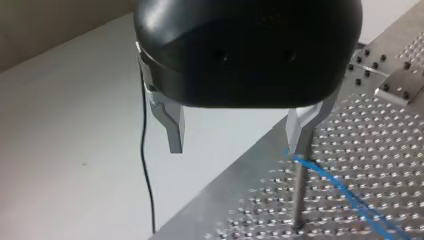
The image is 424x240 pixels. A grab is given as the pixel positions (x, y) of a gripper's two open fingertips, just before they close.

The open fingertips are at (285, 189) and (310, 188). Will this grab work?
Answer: Yes

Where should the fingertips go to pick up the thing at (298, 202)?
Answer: [[282, 187], [314, 189]]

